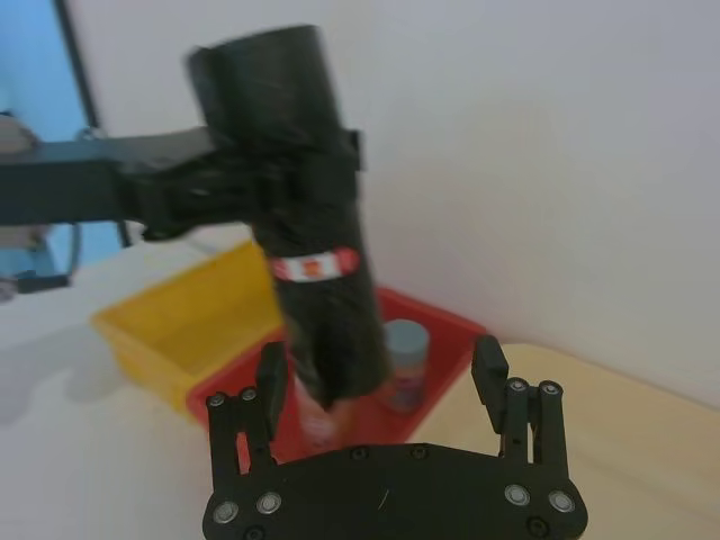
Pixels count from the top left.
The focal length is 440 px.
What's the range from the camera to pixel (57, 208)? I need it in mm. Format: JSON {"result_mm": 169}
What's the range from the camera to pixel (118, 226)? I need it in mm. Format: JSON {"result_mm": 906}
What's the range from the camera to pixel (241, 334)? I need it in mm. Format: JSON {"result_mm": 543}
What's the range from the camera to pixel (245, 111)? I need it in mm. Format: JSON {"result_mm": 145}
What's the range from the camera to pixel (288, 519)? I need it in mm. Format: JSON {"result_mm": 97}
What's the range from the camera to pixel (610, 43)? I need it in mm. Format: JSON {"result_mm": 295}
